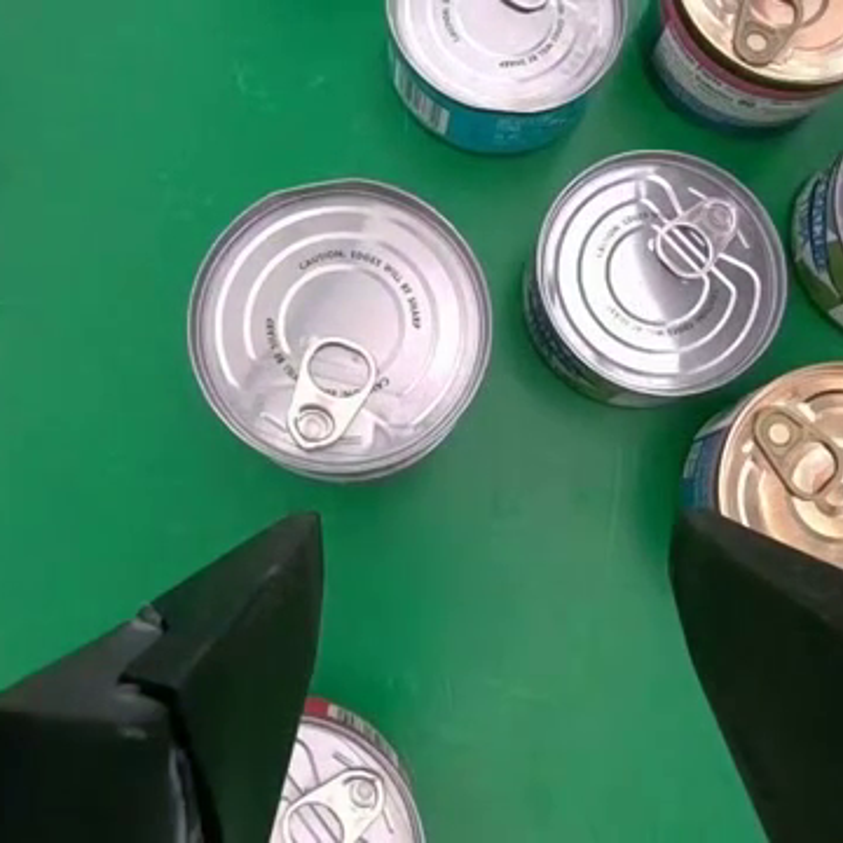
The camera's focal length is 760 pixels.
### Taking error as where the robot ended minus where it should be, in image x increasing rightward: if it should be at the blue-labelled can located at 502,62 but ended at the gold-lidded can located at 830,464, is the error negative or positive?
positive

### If the gold-lidded can located at 830,464 were pushed to the right in the image, would it end up nearer the photo's centre?
no

### Sorting the blue-labelled can located at 502,62 and the gold-lidded can located at 830,464 by pixel row counted from the top, largest first, which ends up first in the list: the blue-labelled can located at 502,62 or the gold-lidded can located at 830,464?
the gold-lidded can

